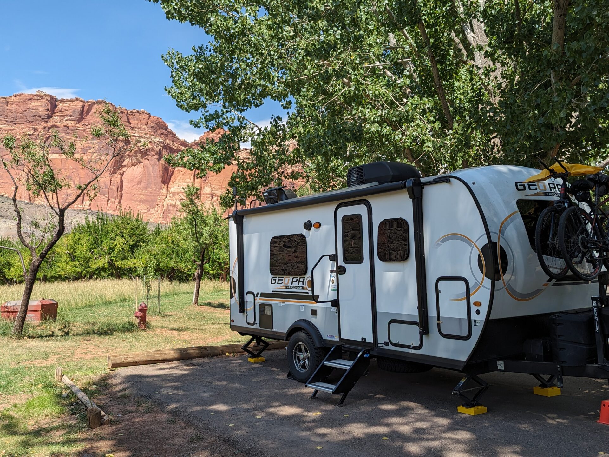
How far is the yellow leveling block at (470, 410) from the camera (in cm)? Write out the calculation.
Endpoints: (457, 410), (487, 410)
Real size: about 33.9 cm
Size in pixels = 487 - 457 = 30 px
Focal length: about 540 px
Distance from the camera = focal length * real size / size in pixels = 540 * 33.9 / 30 = 610.2 cm
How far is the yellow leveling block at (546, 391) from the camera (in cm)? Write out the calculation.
Endpoints: (532, 391), (561, 391)
Real size: about 35.9 cm
Size in pixels = 561 - 532 = 29 px
Distance from the camera = focal length * real size / size in pixels = 540 * 35.9 / 29 = 668.5 cm
